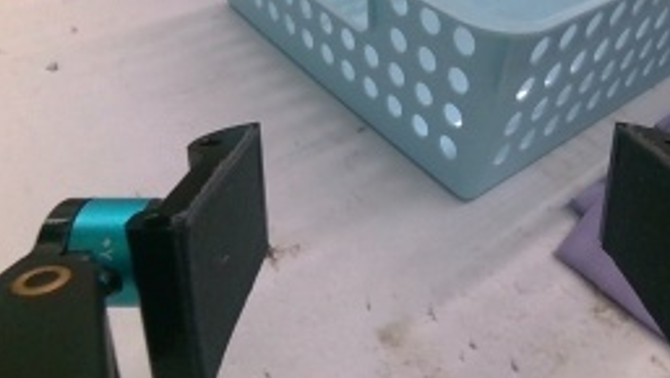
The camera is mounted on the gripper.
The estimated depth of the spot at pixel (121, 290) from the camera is 8.2 centimetres.
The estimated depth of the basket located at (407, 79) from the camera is 20.9 centimetres.
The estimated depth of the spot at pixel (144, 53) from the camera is 28.6 centimetres.
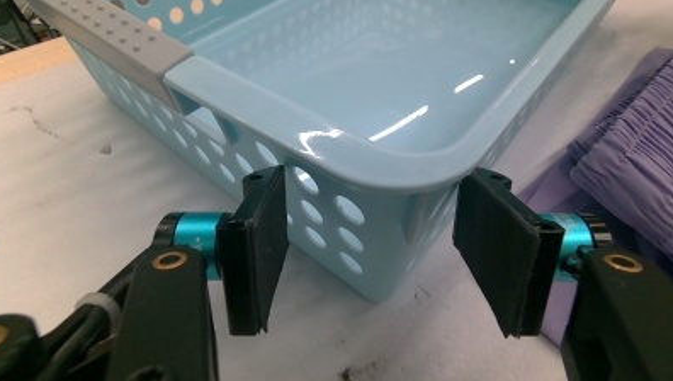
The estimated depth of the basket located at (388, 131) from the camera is 18.8 centimetres.
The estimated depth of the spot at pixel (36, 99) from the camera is 20.7 centimetres.
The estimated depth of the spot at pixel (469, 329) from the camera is 12.9 centimetres.
